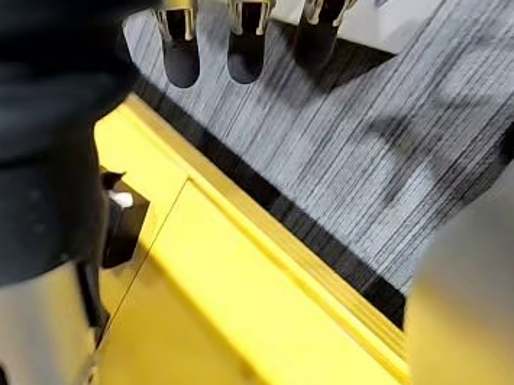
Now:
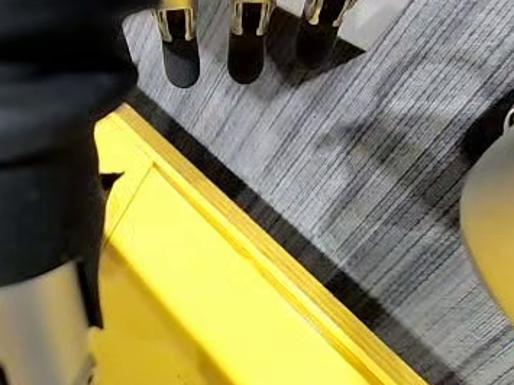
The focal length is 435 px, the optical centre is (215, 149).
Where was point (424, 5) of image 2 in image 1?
[457, 4]
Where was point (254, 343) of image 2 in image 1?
[293, 352]
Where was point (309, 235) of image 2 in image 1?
[346, 241]
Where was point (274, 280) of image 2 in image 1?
[311, 289]
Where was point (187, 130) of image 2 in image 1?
[221, 141]
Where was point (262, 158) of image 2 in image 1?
[296, 166]
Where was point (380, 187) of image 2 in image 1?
[417, 191]
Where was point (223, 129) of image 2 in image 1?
[256, 138]
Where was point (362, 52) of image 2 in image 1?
[394, 55]
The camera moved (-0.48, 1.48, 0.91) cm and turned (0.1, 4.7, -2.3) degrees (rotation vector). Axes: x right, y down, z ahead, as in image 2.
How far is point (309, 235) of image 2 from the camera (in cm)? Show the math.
Same point in image 1: (346, 241)
Lens distortion: small
Without the rotation = (346, 241) rotated by (-0.1, -4.7, 2.3) degrees = (304, 244)
Disparity in y = 244 − 235 = 9 px, too small to triangulate
Depth ≈ 61.5 cm
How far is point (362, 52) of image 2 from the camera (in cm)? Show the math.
Same point in image 1: (394, 55)
Lens distortion: small
Without the rotation = (394, 55) rotated by (-0.1, -4.7, 2.3) degrees = (357, 65)
Disparity in y = 65 − 52 = 13 px
Pixels from centre = 65 − 149 = -84 px
Depth = (focal length × move down − pixels from centre × move ahead) ÷ disparity = (435 × 1.48 − (-84) × 0.91) ÷ 13 = (643.8 − (-76.44)) ÷ 13 = 720.24 ÷ 13 = 55.4 cm
